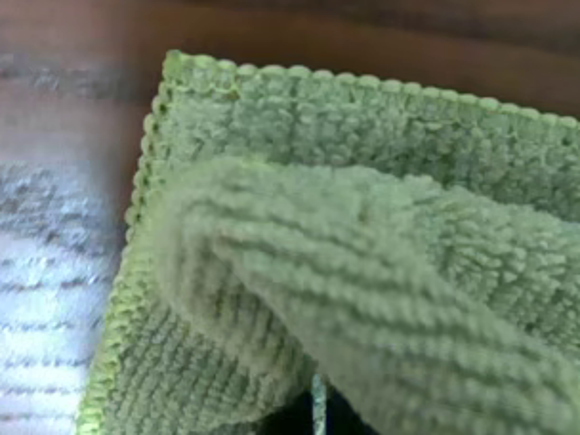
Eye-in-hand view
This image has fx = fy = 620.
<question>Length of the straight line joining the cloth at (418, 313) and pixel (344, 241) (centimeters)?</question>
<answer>1 cm.</answer>
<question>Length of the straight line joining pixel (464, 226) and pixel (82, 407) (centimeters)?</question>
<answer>6 cm.</answer>
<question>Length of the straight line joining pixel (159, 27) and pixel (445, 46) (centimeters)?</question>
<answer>4 cm.</answer>
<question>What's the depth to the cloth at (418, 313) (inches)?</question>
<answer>3 in.</answer>
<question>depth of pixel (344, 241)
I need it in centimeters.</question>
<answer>7 cm.</answer>
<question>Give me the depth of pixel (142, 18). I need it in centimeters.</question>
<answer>8 cm.</answer>
